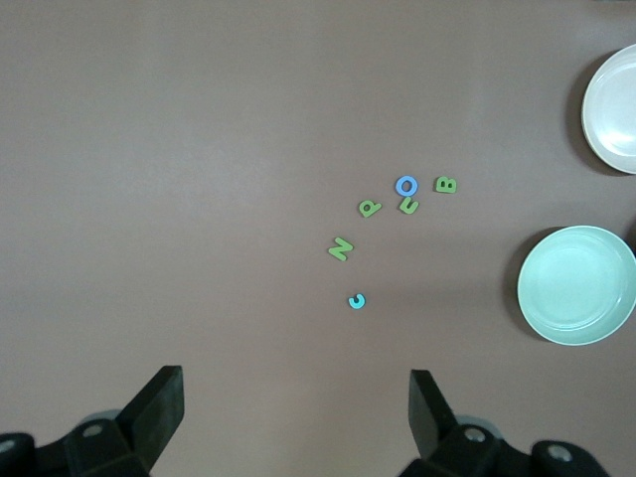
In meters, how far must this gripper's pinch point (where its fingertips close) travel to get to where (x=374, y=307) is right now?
0.50

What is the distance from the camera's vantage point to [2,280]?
25.26 inches

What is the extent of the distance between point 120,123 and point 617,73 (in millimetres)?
798

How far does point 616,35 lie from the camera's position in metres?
0.60

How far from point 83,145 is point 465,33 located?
63.8cm

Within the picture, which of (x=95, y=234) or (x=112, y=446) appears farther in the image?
(x=95, y=234)

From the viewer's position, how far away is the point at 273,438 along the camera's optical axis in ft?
2.20

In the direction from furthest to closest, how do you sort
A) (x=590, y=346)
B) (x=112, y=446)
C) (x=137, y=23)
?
(x=590, y=346)
(x=137, y=23)
(x=112, y=446)

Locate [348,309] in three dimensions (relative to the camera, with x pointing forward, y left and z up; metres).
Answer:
(0.649, -0.046, -0.112)

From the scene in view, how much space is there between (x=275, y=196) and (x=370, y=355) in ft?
1.02

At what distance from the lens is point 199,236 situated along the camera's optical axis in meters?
0.64

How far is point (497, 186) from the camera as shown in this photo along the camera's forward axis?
629 mm

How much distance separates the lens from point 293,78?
24.04 inches

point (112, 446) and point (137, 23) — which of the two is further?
point (137, 23)

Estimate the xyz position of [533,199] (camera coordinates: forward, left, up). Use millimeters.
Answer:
(632, -350, 72)

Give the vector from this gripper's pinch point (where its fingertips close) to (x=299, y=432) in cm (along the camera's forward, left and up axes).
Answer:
(50.6, 2.7, -27.0)

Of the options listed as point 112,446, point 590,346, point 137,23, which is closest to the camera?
point 112,446

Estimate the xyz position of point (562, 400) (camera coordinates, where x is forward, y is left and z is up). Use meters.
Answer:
(0.667, -0.423, -0.276)

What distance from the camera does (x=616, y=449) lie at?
676mm

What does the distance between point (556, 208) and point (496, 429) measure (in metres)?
0.40

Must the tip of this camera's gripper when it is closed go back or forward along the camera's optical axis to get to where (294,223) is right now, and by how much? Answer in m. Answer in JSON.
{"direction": "forward", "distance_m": 0.470}

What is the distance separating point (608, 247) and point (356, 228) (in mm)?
414

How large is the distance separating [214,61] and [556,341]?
71.5 cm

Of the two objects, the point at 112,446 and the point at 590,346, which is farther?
the point at 590,346

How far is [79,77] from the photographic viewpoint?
609mm

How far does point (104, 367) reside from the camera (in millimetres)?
657

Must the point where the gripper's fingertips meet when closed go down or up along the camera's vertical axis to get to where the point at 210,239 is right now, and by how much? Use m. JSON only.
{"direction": "up", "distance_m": 0.067}
